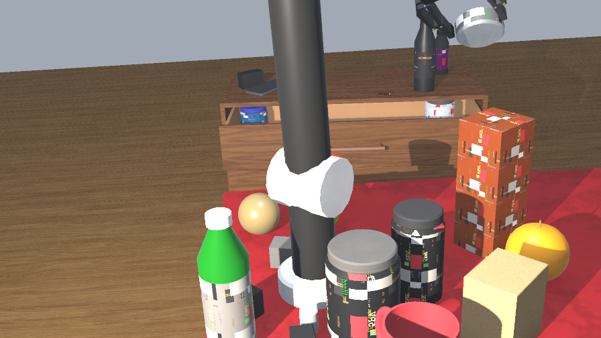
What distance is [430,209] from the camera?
83.5cm

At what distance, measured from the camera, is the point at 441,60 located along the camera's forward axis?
2012 mm

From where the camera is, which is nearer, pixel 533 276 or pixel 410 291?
pixel 533 276

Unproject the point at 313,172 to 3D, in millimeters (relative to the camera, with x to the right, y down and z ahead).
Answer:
(16, 4, 805)

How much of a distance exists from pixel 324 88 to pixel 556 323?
409mm

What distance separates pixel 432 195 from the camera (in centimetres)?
116.3

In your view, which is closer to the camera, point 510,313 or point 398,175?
point 510,313

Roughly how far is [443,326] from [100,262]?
6.768 feet

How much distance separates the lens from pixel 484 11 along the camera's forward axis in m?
1.157

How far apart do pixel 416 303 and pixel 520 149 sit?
1.058ft

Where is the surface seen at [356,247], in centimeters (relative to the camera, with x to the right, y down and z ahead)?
(6.5, 9.2, 77.3)

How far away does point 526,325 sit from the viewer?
764 millimetres

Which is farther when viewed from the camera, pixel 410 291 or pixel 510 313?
pixel 410 291

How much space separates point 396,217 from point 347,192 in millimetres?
70

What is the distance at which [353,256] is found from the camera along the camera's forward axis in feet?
2.479

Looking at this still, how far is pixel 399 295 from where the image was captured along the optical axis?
78.8cm

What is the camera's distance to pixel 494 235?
94.0 centimetres
